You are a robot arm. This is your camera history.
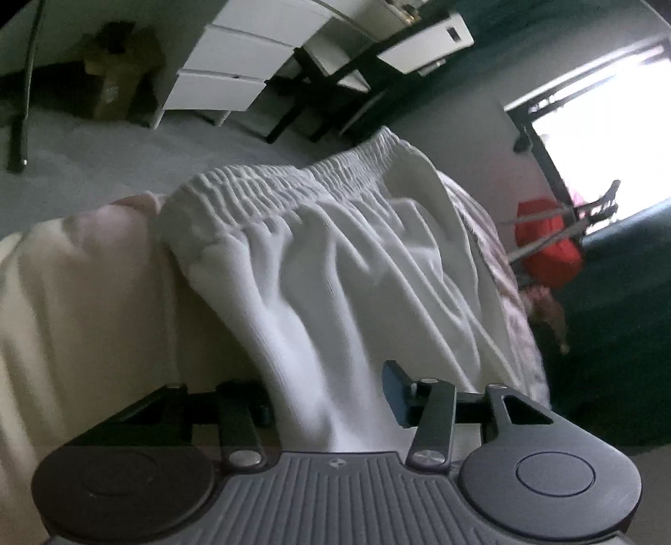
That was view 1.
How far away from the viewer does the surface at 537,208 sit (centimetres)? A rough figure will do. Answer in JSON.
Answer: {"estimate_cm": 114}
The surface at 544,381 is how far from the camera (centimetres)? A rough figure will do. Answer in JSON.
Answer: {"estimate_cm": 66}
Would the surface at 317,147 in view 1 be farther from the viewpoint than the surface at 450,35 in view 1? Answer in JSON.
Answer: {"estimate": true}
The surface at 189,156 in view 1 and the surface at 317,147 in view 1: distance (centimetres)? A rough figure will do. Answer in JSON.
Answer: {"estimate_cm": 73}
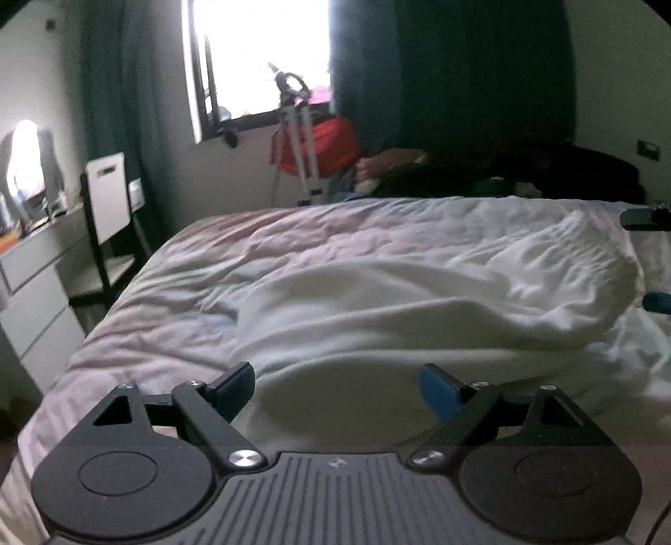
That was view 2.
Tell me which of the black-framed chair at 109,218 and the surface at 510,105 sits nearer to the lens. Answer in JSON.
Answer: {"estimate": "black-framed chair at 109,218"}
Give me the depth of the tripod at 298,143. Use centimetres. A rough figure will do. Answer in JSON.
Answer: {"estimate_cm": 110}
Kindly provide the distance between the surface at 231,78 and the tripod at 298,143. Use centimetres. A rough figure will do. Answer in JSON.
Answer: {"estimate_cm": 96}
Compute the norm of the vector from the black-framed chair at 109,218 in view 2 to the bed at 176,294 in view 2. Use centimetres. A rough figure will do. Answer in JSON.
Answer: {"estimate_cm": 104}
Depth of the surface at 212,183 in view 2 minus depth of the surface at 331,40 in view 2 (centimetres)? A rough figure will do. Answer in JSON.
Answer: {"estimate_cm": 42}
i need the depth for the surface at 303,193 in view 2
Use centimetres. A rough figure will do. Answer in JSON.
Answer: {"estimate_cm": 120}
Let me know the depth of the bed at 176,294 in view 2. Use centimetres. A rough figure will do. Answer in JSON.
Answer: {"estimate_cm": 44}
